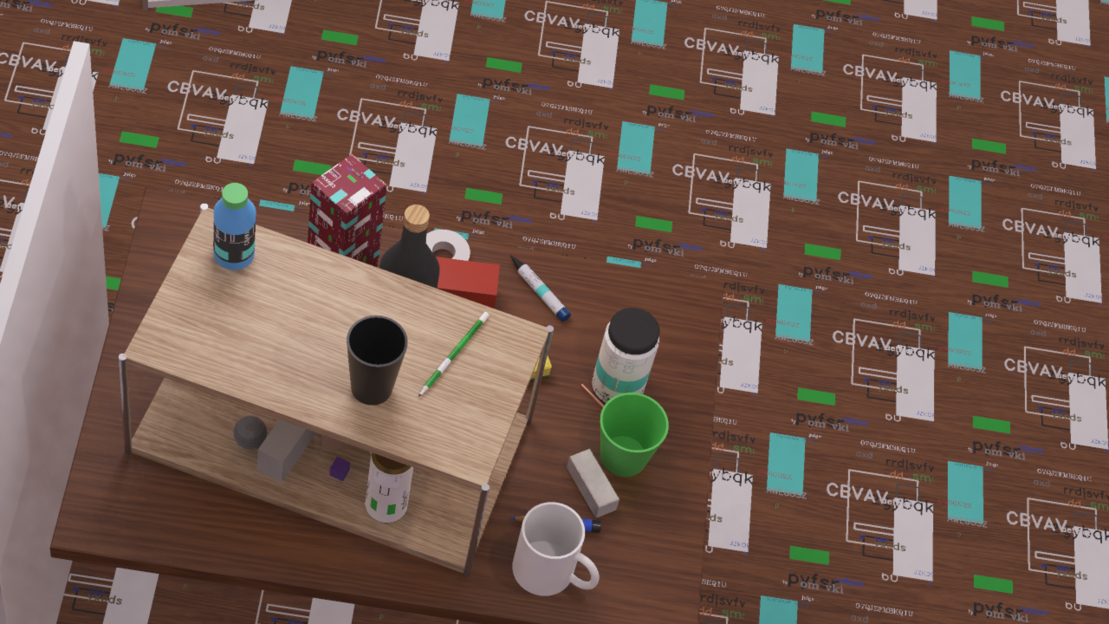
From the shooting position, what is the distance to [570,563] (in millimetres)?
2677

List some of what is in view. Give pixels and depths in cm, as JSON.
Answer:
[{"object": "ball", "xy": [249, 432], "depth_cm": 274.3}, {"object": "cup", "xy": [375, 357], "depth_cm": 259.0}]

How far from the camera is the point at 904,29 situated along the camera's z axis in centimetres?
415.9

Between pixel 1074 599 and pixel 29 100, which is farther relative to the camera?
pixel 29 100

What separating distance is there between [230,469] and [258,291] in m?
0.25

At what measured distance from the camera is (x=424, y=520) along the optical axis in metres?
2.75

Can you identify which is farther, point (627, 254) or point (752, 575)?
point (627, 254)

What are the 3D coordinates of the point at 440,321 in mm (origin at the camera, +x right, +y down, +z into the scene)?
(-139, 12, 2664)

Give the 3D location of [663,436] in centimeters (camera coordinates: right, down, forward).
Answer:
(13.9, 15.8, 278.2)

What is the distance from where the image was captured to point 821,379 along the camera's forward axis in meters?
3.69

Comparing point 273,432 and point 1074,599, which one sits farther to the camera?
point 1074,599

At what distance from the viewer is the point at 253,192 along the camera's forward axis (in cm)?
375.1

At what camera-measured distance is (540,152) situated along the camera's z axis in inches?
152.81

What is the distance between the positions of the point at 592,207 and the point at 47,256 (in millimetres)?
1317

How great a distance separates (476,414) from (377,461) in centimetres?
13.9

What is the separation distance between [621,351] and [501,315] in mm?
195

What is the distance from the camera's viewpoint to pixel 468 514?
276.5cm

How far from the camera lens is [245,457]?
2768mm
